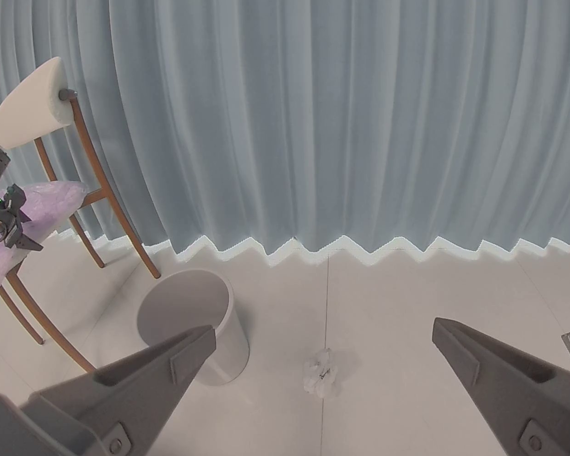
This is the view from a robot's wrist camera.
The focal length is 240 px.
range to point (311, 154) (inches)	24.9
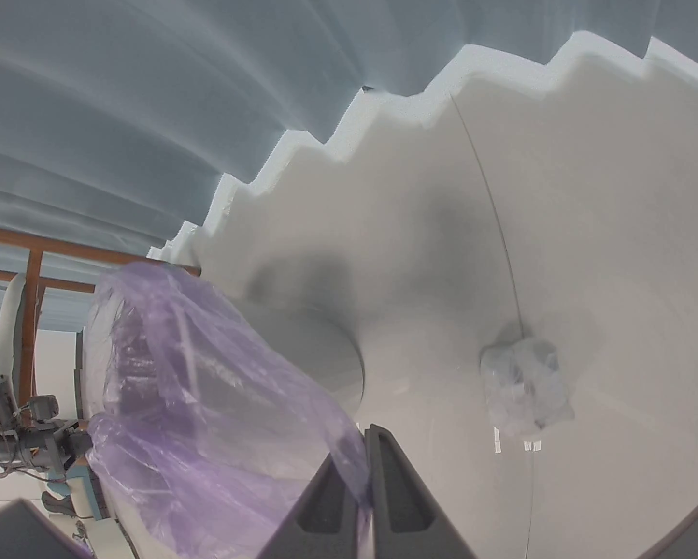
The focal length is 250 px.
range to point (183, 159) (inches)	19.5
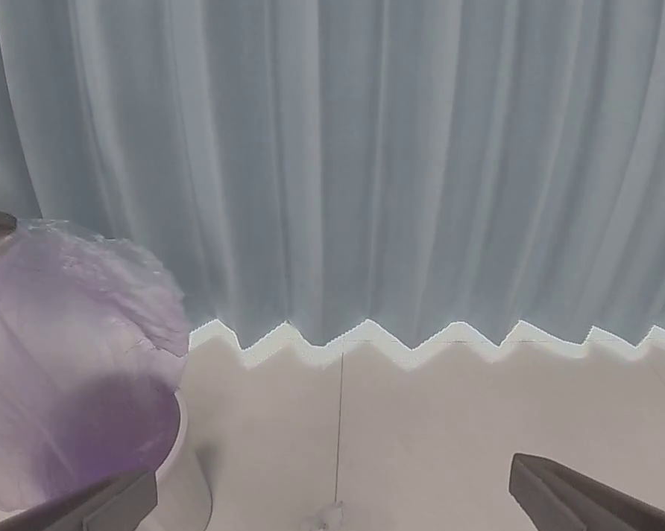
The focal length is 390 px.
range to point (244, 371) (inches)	32.2
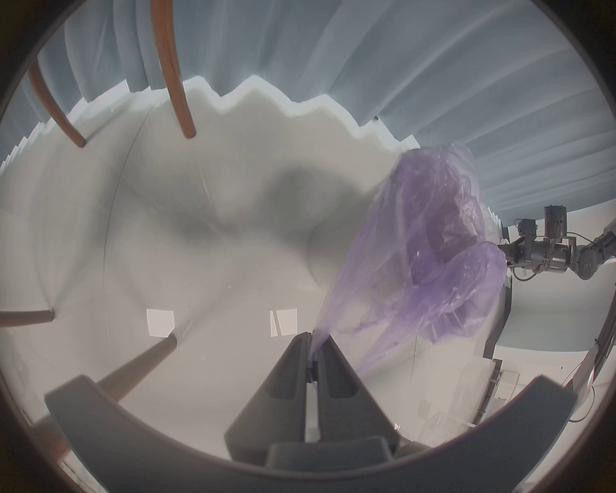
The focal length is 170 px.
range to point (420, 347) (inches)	17.9
